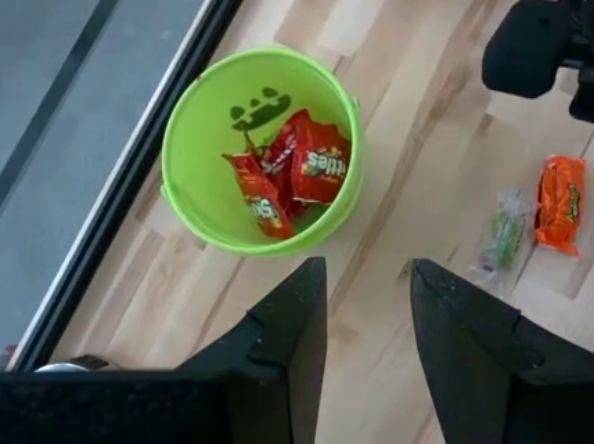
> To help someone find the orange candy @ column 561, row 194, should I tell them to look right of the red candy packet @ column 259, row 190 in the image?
yes
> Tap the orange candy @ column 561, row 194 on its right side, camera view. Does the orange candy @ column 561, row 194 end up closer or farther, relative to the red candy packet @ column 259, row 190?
closer
